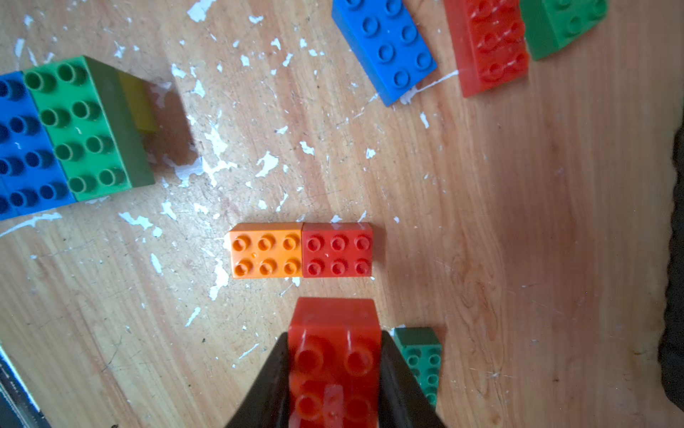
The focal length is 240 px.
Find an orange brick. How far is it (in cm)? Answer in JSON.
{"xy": [264, 244], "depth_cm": 16.1}
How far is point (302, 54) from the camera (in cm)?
16.1
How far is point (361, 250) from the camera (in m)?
0.162
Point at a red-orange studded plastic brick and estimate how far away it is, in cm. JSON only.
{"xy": [485, 23], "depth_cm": 14.5}
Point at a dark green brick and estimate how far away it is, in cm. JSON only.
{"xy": [416, 341], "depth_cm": 18.6}
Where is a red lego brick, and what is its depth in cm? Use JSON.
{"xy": [338, 244], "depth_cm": 16.4}
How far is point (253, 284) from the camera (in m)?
0.188
